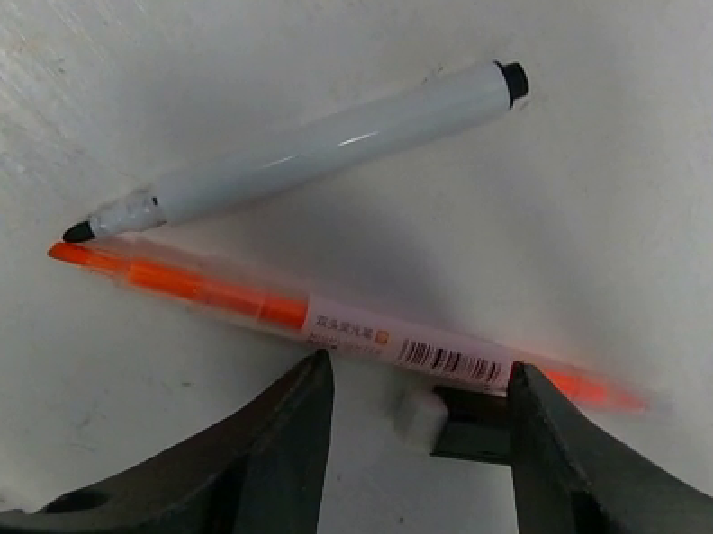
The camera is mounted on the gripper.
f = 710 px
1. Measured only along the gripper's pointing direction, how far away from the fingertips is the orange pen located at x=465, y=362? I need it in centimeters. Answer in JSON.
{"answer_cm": 0.9}
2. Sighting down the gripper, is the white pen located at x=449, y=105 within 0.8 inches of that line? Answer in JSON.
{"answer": false}
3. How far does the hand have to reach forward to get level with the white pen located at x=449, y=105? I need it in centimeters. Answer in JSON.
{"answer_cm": 3.5}
